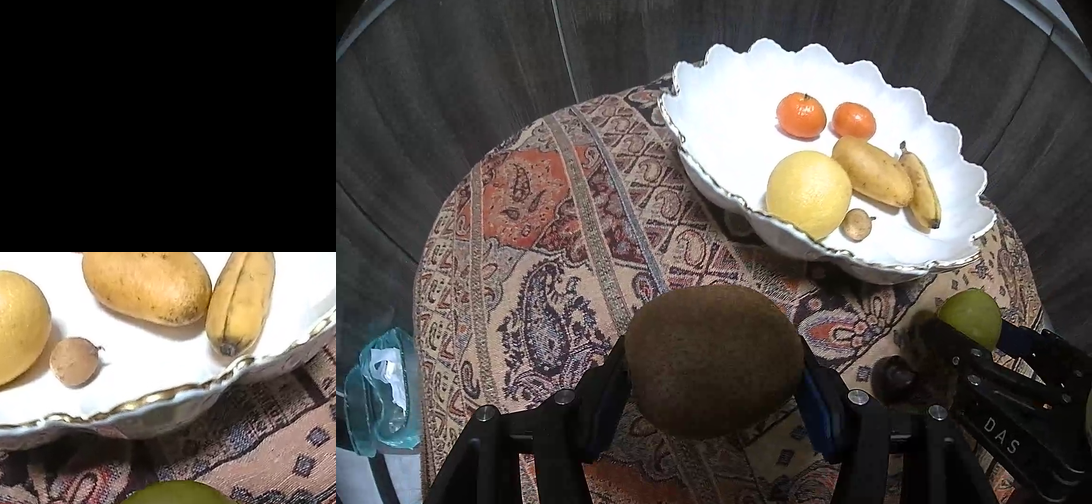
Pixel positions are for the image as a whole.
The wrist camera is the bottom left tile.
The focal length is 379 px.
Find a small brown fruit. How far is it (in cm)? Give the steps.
Pixel: (76, 361)
Edges: (74, 337), (74, 388)
Span in the image = 388 - 337 = 51 px
Real span ≈ 2.4 cm
Depth = focal length × real span / span in the image = 379 × 2.4 / 51 = 17.8 cm
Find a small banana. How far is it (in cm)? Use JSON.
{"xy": [242, 288], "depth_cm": 15.5}
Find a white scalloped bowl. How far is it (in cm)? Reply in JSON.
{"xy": [112, 411], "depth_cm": 9.6}
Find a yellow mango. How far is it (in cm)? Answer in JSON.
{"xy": [146, 277], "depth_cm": 16.5}
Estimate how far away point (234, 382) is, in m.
0.116
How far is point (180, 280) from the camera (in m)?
0.163
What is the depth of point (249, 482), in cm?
15.5
